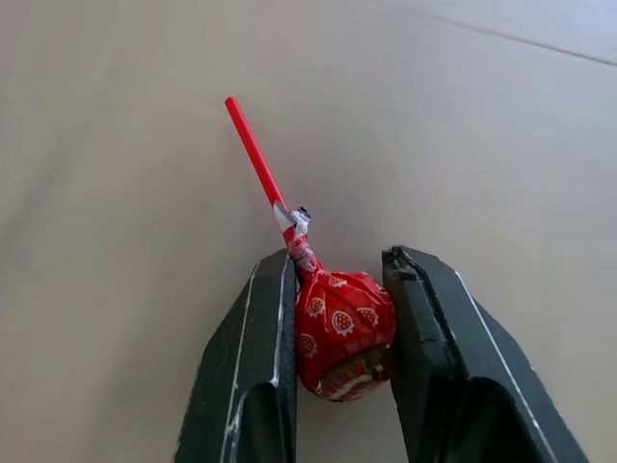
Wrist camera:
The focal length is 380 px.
Q1. Say how much deeper the spot at column 460, row 274 sits than the red lollipop at column 342, row 333.
A1. approximately 0.03 meters

Q2. Say how much deeper the spot at column 570, row 54 sits than the spot at column 392, row 360.
A2. approximately 0.08 meters

Q3. Of the spot at column 158, row 257 and the spot at column 380, row 147, which sits deeper in the scene?
A3. the spot at column 380, row 147

Q4. Tell me how far into the scene the spot at column 151, row 286 sits, measured from the camera.
A4. approximately 0.10 meters

Q5. I'd like to know the distance between the spot at column 460, row 274 and the red lollipop at column 342, row 333.
A5. approximately 0.05 meters

